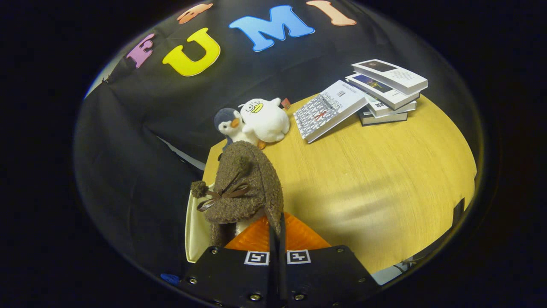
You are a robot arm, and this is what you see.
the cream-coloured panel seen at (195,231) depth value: 27.9 centimetres
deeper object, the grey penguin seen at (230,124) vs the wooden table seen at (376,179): the grey penguin
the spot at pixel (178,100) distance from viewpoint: 61.6 centimetres
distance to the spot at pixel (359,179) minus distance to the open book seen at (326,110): -9.3 centimetres
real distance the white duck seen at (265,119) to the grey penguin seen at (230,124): 12.2 centimetres
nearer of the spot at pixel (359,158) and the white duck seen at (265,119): the spot at pixel (359,158)
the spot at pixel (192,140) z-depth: 88.6 centimetres
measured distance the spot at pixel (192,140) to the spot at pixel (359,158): 101.6 centimetres
